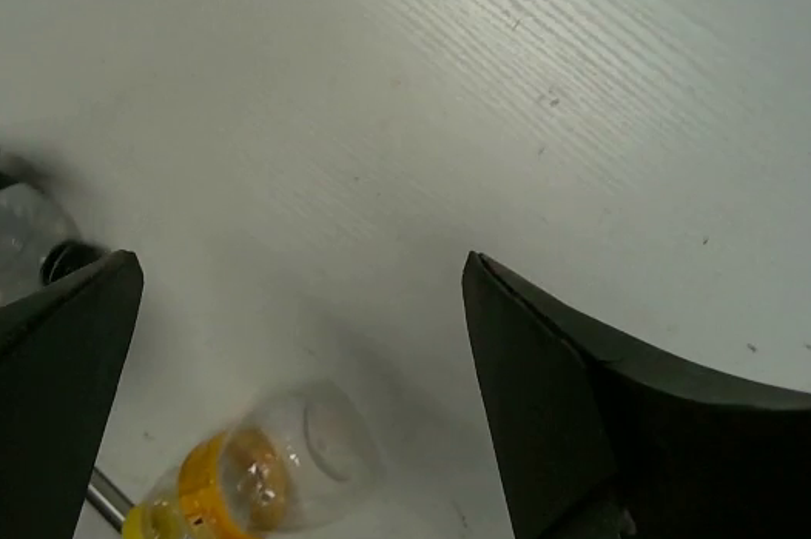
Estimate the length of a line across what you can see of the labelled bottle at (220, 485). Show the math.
True size: about 14.4 cm
Edge pixels: (126, 517), (369, 436)
Apparent size = sqrt((369 - 126)^2 + (517 - 436)^2) = 256 px
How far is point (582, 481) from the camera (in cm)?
8.3
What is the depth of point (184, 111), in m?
0.34
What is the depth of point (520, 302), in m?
0.11
